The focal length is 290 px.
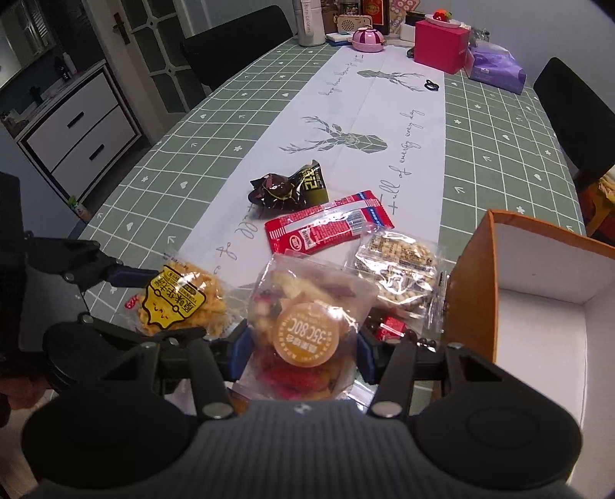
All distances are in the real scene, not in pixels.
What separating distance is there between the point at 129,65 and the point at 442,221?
2.03m

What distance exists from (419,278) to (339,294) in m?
0.14

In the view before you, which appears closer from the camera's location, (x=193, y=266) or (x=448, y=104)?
(x=193, y=266)

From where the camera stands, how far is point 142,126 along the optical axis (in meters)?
1.67

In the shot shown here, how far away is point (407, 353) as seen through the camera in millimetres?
87

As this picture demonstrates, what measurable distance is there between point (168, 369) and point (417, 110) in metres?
0.54

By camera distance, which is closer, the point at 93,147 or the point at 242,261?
the point at 242,261

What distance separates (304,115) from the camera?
0.47 meters

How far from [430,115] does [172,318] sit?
19.87 inches

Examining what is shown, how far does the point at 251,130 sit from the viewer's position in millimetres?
460

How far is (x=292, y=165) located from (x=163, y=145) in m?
0.28

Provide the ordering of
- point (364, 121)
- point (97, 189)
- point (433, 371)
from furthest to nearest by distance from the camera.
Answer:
point (97, 189) → point (364, 121) → point (433, 371)

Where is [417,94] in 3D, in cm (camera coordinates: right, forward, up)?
(22.9, 48.0, 33.1)

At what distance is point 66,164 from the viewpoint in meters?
1.26

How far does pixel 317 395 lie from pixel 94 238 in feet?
1.46

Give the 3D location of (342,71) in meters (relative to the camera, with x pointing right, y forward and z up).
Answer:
(0.089, 0.559, 0.432)

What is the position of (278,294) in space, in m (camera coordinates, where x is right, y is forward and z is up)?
(-0.012, 0.138, -0.017)

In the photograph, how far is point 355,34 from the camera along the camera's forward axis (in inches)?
23.49

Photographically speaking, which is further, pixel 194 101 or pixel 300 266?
pixel 194 101

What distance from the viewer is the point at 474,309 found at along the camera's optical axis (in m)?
0.18

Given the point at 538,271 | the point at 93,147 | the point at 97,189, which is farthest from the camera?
the point at 97,189

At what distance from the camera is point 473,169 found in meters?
0.36

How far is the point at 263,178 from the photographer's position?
351mm
